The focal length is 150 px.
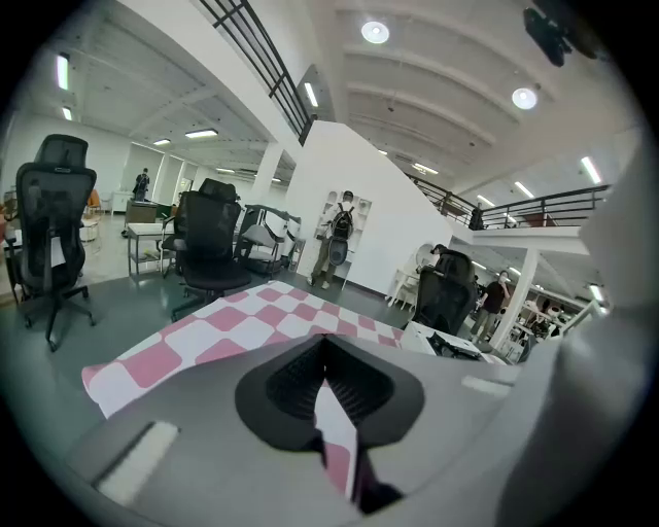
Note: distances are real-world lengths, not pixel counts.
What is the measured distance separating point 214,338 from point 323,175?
358.0 cm

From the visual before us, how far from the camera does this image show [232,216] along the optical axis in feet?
4.20

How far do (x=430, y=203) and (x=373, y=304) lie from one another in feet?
8.43

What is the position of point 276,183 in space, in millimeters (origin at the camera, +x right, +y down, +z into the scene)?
(-1864, -2922, 5389)

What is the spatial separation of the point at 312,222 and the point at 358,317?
2973 mm

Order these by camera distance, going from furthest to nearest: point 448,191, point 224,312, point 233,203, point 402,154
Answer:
point 402,154 > point 448,191 > point 233,203 > point 224,312

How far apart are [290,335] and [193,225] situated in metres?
1.29

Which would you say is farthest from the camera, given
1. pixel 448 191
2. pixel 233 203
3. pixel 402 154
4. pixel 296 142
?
pixel 402 154

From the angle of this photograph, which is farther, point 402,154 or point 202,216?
point 402,154

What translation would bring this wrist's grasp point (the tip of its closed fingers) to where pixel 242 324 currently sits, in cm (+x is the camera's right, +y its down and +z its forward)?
(-18.8, 8.7, 18.8)

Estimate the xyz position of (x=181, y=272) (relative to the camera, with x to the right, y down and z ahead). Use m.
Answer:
(-1.038, 0.087, 0.876)

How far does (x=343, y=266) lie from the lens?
11.001ft

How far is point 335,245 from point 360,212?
1160mm

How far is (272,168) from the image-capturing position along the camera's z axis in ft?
8.54

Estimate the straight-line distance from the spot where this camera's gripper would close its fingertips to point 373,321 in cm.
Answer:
48.9

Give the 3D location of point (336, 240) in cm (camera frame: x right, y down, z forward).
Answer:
(17.2, -32.2, 246.0)

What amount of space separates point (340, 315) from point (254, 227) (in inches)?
78.19

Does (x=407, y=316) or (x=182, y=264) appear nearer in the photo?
(x=182, y=264)

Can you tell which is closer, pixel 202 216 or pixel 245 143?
pixel 202 216

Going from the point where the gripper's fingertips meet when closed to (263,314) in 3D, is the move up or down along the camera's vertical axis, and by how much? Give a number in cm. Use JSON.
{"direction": "down", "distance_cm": 8.4}

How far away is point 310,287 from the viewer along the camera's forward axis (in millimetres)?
2591

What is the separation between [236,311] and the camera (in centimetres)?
32.9

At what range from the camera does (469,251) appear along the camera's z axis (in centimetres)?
491.7

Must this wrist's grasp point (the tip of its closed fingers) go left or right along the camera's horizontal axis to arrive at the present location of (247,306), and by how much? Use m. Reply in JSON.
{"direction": "left", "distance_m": 0.209}

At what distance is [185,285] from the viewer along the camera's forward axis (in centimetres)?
121.3

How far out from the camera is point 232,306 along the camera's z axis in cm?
34.0

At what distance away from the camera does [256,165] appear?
4.62 metres
